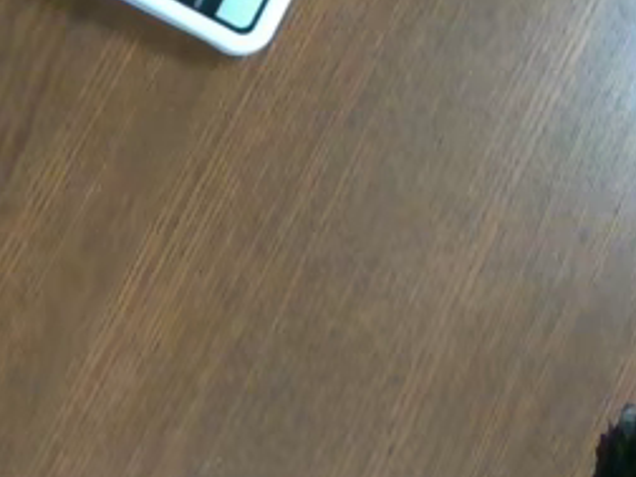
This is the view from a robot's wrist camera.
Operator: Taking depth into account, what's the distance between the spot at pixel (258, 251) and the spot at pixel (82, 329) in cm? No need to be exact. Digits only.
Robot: 7
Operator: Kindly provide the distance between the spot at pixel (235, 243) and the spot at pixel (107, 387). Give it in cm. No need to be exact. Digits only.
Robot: 7
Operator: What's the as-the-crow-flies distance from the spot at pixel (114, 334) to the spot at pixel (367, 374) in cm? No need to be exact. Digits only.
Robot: 9
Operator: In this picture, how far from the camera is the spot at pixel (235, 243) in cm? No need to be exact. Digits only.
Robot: 30
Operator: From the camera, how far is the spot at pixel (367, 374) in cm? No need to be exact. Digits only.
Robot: 30
